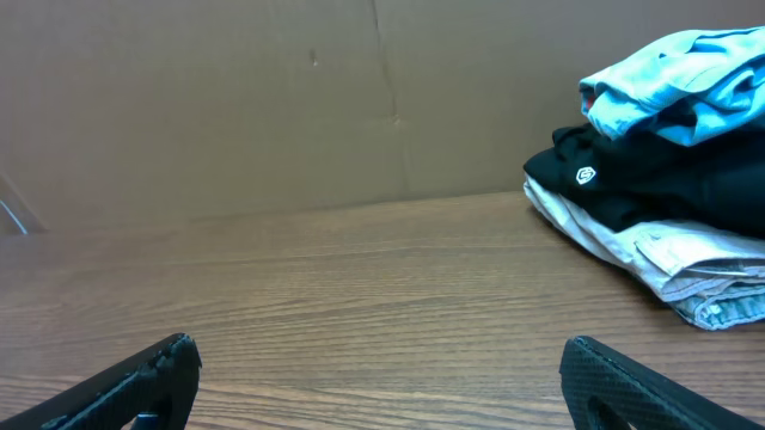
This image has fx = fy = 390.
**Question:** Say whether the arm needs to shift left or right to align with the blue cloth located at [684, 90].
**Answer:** right

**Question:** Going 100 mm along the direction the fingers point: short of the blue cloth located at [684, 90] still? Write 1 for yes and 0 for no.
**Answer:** 1

